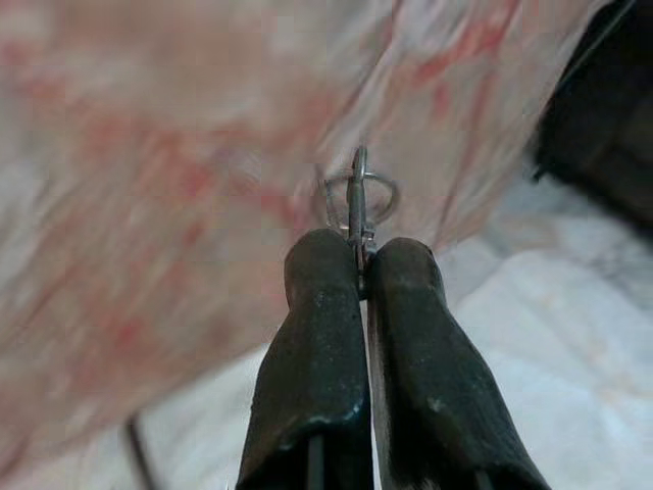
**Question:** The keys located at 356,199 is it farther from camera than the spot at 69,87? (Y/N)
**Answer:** N

